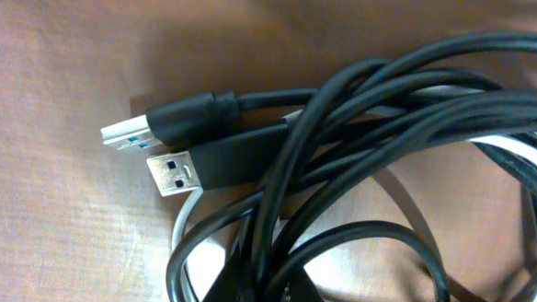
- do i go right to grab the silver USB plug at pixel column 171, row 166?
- Nope.
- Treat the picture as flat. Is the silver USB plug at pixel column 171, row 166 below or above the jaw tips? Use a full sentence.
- In the picture, the silver USB plug at pixel column 171, row 166 is above the jaw tips.
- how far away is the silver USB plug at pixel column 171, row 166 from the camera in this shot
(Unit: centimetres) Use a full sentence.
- The silver USB plug at pixel column 171, row 166 sits 8.8 centimetres from the camera.
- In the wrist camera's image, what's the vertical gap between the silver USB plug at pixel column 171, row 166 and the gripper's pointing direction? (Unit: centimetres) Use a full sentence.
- Seen from the wrist camera, the silver USB plug at pixel column 171, row 166 sits off the gripper axis vertically, at 3.4 centimetres up.
